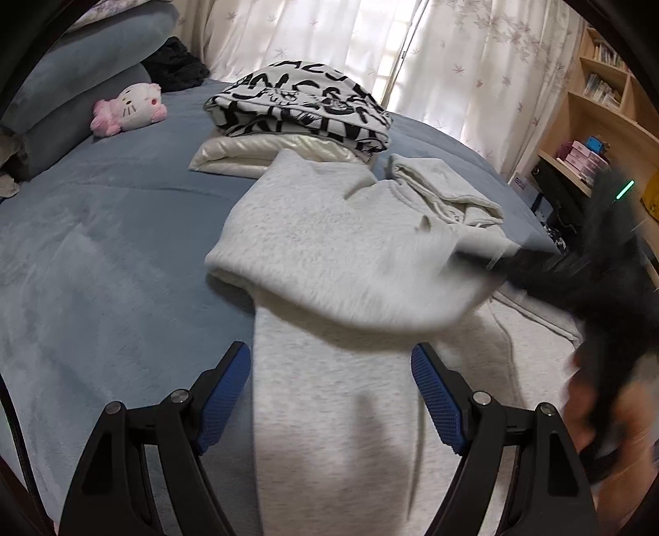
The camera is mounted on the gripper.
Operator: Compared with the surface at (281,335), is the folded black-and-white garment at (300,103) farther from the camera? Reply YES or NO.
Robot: YES
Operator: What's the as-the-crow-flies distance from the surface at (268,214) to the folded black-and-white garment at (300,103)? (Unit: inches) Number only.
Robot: 9.1
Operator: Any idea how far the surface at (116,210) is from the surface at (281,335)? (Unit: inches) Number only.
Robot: 11.5
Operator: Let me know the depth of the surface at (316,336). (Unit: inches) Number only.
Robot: 7.6
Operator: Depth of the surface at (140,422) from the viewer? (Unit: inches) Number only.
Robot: 2.1
